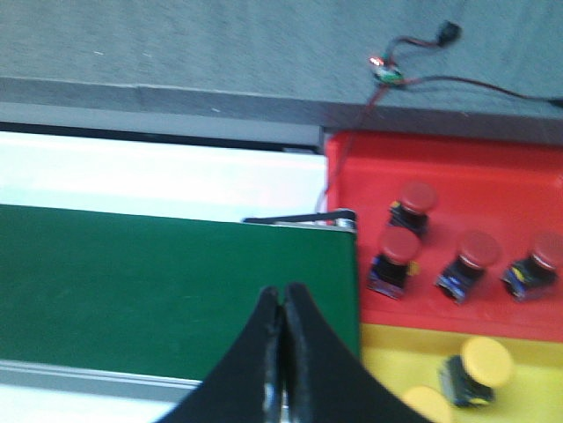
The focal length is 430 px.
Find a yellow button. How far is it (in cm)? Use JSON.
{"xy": [487, 361], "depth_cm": 32.9}
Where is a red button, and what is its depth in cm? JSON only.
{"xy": [399, 244], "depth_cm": 39.4}
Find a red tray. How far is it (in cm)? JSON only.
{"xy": [499, 189], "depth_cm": 53.6}
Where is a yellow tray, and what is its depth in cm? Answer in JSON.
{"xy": [405, 357], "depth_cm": 40.4}
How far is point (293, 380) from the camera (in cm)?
8.5
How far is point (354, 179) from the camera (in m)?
0.544
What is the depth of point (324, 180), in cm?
54.5
